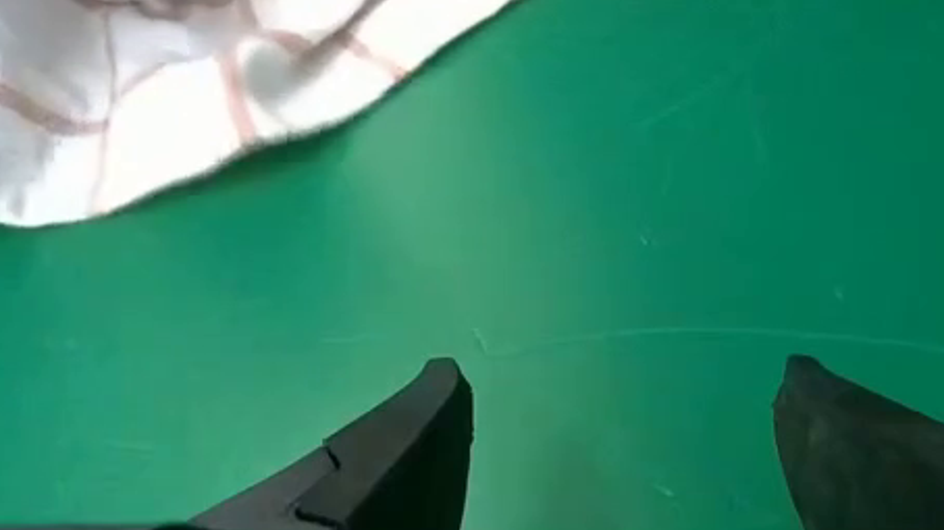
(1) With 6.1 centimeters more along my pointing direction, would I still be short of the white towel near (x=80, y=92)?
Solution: yep
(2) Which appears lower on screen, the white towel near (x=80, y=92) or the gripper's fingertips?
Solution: the gripper's fingertips
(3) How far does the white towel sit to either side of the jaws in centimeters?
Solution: 18.1 centimeters to the left
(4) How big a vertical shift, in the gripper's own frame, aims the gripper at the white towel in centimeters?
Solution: 3.6 centimeters up
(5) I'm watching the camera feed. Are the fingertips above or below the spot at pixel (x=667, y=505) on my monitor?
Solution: above
